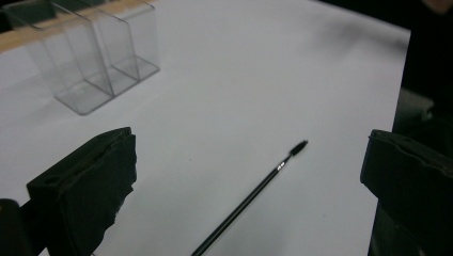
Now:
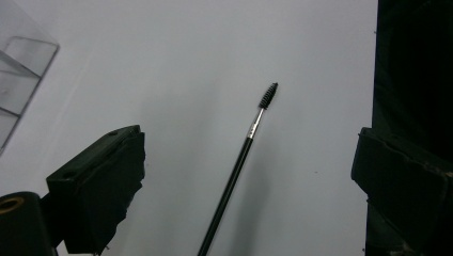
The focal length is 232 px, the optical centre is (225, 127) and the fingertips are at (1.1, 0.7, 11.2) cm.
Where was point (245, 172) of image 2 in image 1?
[262, 195]
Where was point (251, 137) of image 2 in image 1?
[278, 170]
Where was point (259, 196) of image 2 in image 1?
[266, 223]
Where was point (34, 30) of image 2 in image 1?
[152, 54]
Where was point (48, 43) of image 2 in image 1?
[154, 65]
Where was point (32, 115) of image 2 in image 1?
[121, 100]
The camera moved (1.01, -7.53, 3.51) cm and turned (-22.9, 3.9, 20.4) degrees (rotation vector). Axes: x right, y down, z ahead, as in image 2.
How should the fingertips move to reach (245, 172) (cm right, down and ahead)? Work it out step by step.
Same point in image 1: (262, 195)
Lens distortion: small
Without the rotation = (262, 195) rotated by (22.9, -3.9, -20.4) degrees = (250, 88)
Disparity in y = 88 - 172 = -84 px
Pixels from centre = 88 - 127 = -39 px
Depth = (focal length * move down - pixels from centre * move ahead) / disparity = (232 * (-7.53) - (-39) * 3.51) / (-84) = (-1746.96 - (-136.89)) / (-84) = -1610.07 / (-84) = 19.2 cm
Right of the camera = (x - centre x) * depth / focal length = (245 - 225) * 19.2 / 232 = 1.7 cm
Down from the camera = (y - centre y) * depth / focal length = (172 - 127) * 19.2 / 232 = 3.7 cm
Offset = (right, down, depth) - fingertips = (1.7, 3.7, 19.2) - (1.1, 0.7, 11.2) = (0.6, 3.0, 8.0) cm
Between the fingers? no
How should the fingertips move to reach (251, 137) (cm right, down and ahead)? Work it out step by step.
Same point in image 1: (278, 170)
Lens distortion: small
Without the rotation = (278, 170) rotated by (22.9, -3.9, -20.4) degrees = (258, 59)
Disparity in y = 59 - 137 = -78 px
Pixels from centre = 59 - 127 = -68 px
Depth = (focal length * move down - pixels from centre * move ahead) / disparity = (232 * (-7.53) - (-68) * 3.51) / (-78) = (-1746.96 - (-238.68)) / (-78) = -1508.28 / (-78) = 19.3 cm
Right of the camera = (x - centre x) * depth / focal length = (251 - 225) * 19.3 / 232 = 2.2 cm
Down from the camera = (y - centre y) * depth / focal length = (137 - 127) * 19.3 / 232 = 0.8 cm
Offset = (right, down, depth) - fingertips = (2.2, 0.8, 19.3) - (1.1, 0.7, 11.2) = (1.1, 0.1, 8.1) cm
Between the fingers? no
